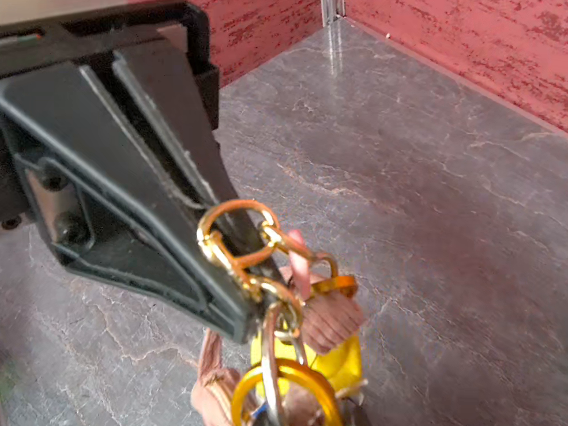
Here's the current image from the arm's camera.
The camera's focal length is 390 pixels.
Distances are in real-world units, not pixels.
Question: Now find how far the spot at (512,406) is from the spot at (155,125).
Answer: Around 38.1 centimeters.

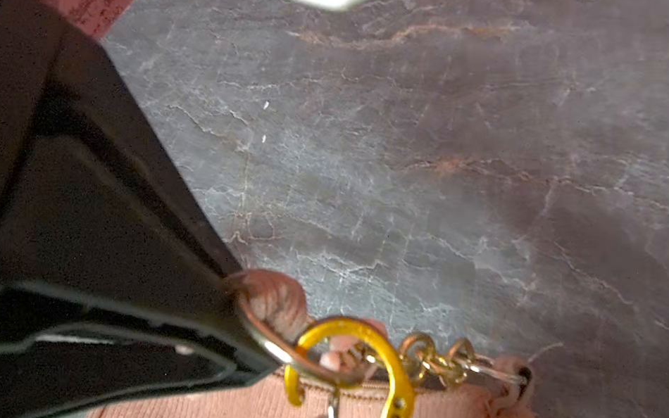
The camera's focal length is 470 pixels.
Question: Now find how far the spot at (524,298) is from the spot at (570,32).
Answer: Around 16.8 centimeters.

